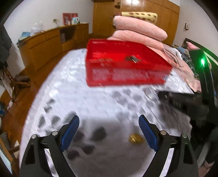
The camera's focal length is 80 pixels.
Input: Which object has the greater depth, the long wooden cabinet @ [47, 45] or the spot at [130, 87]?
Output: Comparing the spot at [130, 87] and the long wooden cabinet @ [47, 45], the more distant object is the long wooden cabinet @ [47, 45].
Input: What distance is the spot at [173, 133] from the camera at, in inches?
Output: From the viewpoint of this photo, the spot at [173, 133] is 4.9 inches away.
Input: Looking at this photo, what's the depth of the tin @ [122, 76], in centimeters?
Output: The distance from the camera to the tin @ [122, 76] is 18.5 centimeters.
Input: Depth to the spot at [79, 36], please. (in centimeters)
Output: Seen from the camera, the spot at [79, 36] lies at a depth of 183.9 centimeters.
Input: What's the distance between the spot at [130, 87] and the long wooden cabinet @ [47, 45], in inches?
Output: The straight-line distance between the spot at [130, 87] and the long wooden cabinet @ [47, 45] is 64.2 inches.
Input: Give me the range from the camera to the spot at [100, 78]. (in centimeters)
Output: In camera coordinates, the spot at [100, 78] has a depth of 18.0 centimeters.
